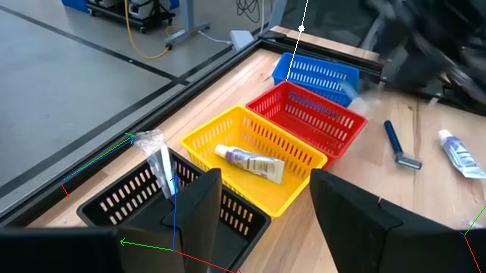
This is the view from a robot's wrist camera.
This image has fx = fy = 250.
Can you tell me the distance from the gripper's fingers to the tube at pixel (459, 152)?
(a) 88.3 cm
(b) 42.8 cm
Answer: b
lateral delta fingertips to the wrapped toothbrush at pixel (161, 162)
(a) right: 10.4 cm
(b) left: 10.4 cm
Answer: b
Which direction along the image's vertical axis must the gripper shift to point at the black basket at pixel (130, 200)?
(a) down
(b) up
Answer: a
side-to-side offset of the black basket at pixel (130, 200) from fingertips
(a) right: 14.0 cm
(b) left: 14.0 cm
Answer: b
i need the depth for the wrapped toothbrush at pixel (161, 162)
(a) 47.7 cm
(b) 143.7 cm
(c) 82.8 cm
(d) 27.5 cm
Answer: d
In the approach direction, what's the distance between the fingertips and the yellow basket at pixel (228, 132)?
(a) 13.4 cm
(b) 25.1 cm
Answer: b
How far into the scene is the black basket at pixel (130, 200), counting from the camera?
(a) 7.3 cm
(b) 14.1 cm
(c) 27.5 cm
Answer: c
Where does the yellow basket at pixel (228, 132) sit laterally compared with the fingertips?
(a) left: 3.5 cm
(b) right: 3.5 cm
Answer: a
